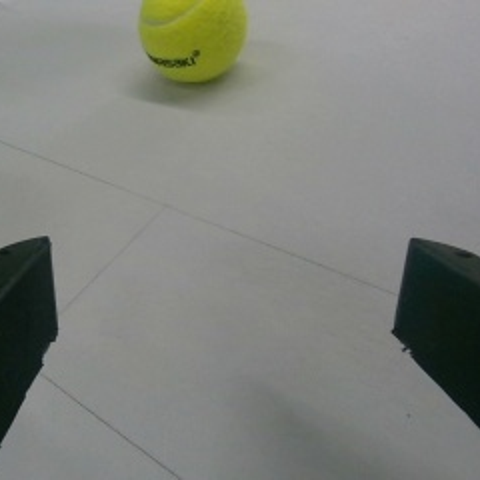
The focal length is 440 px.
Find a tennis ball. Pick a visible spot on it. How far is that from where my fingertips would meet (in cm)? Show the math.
Where the fingertips would meet: pixel (219, 273), depth ~ 11.2 cm
Tennis ball: pixel (193, 31), depth ~ 24.0 cm
Ahead = object depth - fingertip depth = 24.0 - 11.2 = 12.8 cm
Right of the fingertips ~ -0.4 cm
Down from the fingertips ~ -12.5 cm
Straight-line distance = sqrt(ahead**2 + right**2 + down**2) = sqrt(12.8**2 + (-0.4)**2 + (-12.5)**2) = 17.9 cm
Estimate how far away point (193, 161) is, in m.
0.229
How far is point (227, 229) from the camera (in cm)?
19.3
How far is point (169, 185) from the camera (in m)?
0.217
